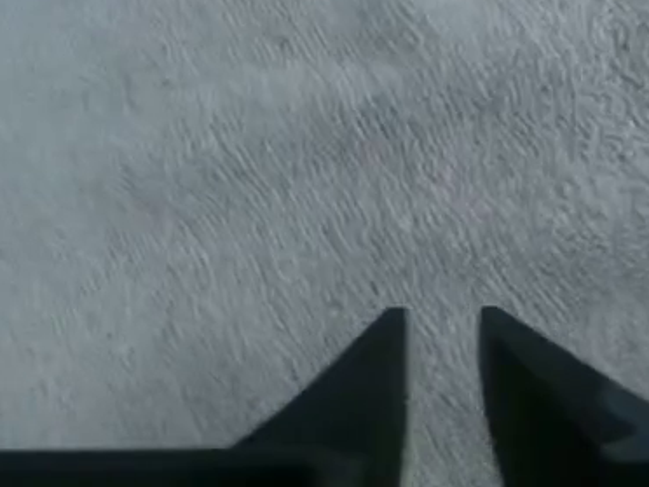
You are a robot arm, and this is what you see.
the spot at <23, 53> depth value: 18.7 centimetres
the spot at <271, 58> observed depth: 15.9 centimetres
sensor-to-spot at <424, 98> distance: 14.4 centimetres
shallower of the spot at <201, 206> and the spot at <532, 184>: The spot at <532, 184>
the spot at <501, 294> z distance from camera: 13.2 centimetres
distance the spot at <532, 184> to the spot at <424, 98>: 3.5 centimetres
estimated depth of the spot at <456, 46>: 14.3 centimetres
